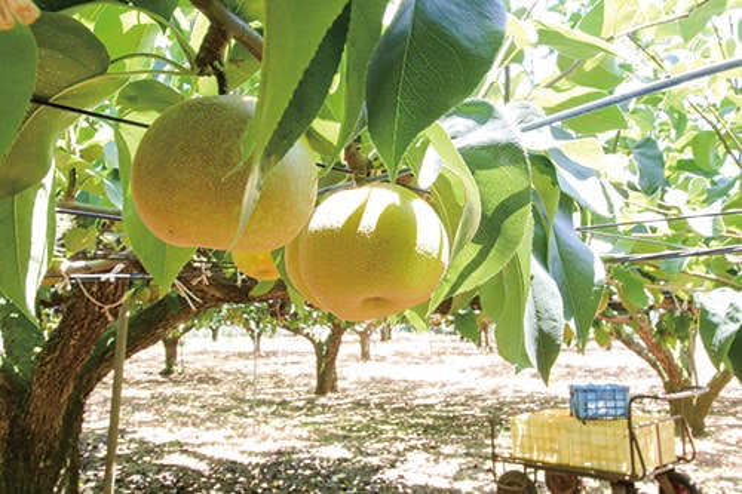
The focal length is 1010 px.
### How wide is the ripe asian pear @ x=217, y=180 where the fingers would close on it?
10.6 centimetres

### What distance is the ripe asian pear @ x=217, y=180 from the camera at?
57.8 centimetres

